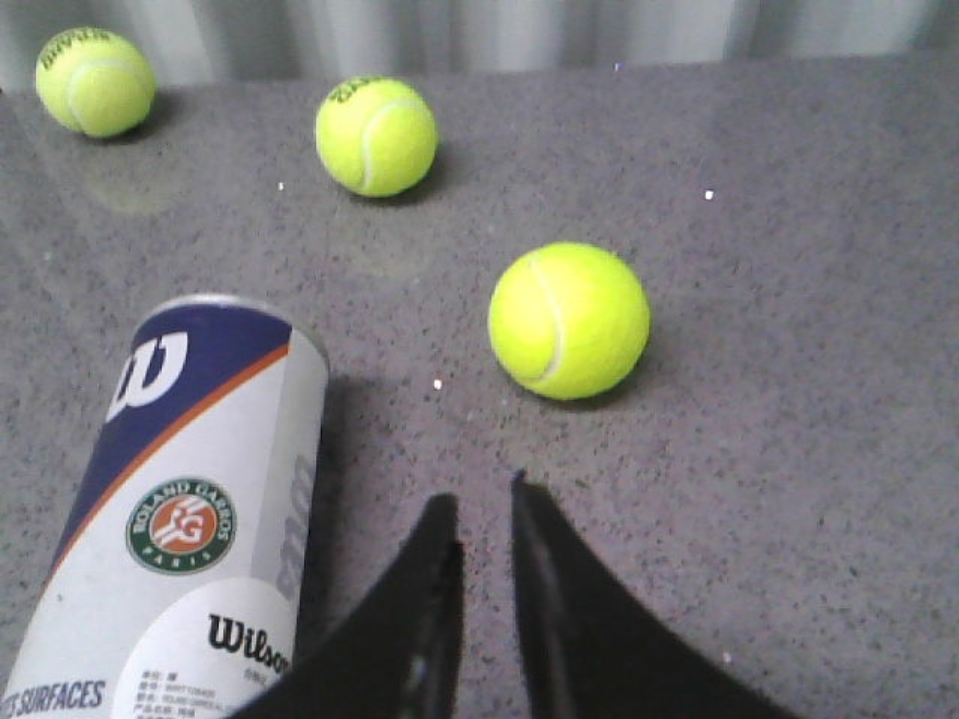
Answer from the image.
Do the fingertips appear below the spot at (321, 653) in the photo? No
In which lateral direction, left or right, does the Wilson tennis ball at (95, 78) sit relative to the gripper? Left
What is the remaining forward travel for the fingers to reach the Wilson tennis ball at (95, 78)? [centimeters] 37.5cm
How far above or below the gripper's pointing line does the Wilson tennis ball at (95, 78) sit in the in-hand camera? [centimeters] 6.2cm up
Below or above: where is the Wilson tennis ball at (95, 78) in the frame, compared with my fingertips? Above
